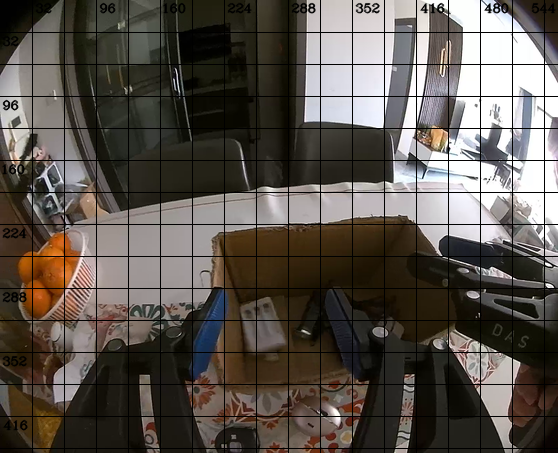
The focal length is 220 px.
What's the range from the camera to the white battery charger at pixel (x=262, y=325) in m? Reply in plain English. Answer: Looks like 0.27 m.
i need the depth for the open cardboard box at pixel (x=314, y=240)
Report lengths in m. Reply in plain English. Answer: Roughly 0.23 m from the viewpoint.
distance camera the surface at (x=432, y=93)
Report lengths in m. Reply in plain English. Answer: It's 1.63 m away.
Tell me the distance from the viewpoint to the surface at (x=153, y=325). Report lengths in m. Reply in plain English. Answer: 0.29 m, roughly.
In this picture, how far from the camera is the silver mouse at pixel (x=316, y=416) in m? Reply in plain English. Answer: Approximately 0.18 m.
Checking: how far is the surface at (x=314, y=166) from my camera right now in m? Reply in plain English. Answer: Roughly 0.70 m from the viewpoint.
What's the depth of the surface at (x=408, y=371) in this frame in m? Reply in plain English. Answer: The depth is 0.06 m.
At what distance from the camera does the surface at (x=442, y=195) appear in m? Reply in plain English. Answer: The surface at (x=442, y=195) sits about 0.55 m away.
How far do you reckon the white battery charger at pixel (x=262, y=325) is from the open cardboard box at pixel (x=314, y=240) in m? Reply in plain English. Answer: Somewhere around 0.14 m.
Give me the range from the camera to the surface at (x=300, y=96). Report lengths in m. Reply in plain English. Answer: Roughly 1.06 m from the viewpoint.
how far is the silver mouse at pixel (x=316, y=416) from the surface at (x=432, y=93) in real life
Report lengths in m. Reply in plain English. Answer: About 3.05 m.
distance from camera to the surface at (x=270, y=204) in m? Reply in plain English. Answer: Estimated at 0.49 m.
